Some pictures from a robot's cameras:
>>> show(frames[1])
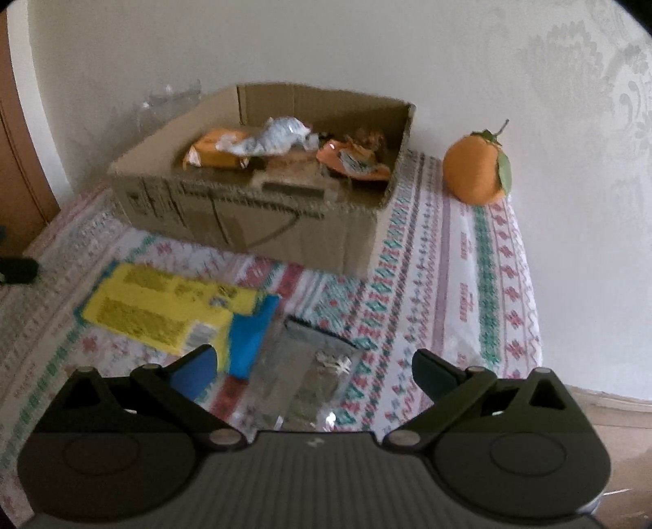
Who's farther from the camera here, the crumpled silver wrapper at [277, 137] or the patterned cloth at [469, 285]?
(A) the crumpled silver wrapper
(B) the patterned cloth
A

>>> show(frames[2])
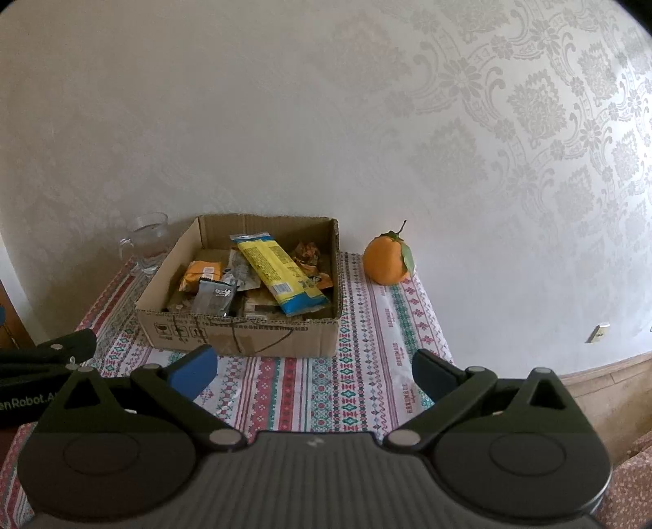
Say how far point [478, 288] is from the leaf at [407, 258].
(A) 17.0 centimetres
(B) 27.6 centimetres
B

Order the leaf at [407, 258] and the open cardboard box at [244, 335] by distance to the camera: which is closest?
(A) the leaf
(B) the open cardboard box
B

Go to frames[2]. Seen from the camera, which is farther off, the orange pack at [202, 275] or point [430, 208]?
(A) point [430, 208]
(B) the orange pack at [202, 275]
A

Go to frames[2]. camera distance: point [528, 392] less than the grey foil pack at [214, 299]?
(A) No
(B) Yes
B

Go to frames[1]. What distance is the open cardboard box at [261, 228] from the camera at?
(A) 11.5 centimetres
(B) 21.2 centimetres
B

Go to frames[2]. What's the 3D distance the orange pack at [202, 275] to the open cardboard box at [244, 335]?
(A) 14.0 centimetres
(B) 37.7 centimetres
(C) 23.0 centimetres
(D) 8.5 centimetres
A

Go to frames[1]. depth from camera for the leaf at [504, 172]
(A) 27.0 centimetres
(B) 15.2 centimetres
A

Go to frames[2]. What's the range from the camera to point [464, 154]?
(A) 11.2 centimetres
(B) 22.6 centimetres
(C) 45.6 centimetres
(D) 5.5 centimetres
C

